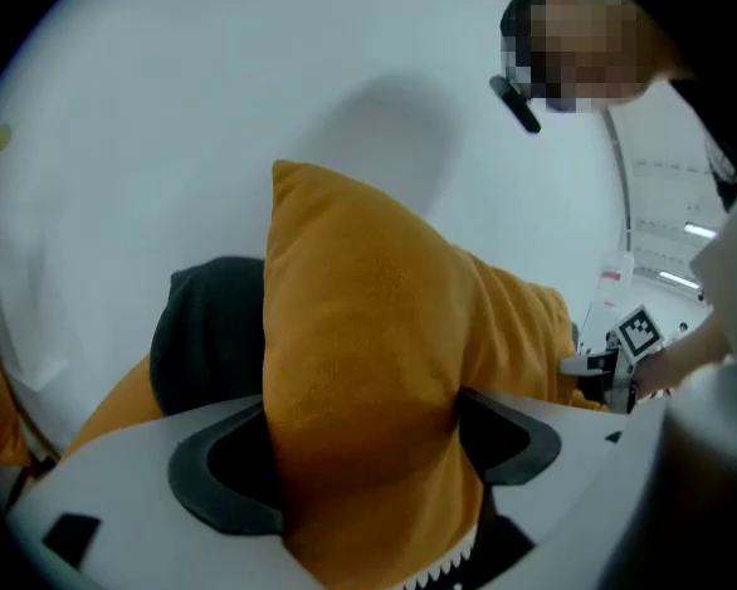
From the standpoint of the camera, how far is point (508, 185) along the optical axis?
32.4 cm

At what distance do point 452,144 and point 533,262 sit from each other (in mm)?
399

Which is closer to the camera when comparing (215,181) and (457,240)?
(215,181)

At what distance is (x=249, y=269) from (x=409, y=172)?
255mm

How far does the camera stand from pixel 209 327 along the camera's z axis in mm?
159

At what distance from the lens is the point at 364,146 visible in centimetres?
22.3

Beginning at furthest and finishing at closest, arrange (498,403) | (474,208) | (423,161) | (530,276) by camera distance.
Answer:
(530,276) → (474,208) → (423,161) → (498,403)

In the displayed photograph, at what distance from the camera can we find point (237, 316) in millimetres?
170

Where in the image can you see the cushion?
[357,317]

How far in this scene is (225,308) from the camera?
167mm

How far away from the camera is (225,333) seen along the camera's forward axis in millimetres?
164

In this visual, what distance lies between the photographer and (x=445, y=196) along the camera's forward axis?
283mm

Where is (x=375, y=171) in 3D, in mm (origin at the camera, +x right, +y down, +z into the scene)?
(9, -173, 238)

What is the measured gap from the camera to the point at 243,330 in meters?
0.170

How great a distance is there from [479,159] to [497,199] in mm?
91

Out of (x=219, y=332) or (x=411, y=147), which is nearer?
(x=219, y=332)

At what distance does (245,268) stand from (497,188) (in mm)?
464

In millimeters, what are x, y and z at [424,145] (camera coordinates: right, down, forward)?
(86, -239, 247)
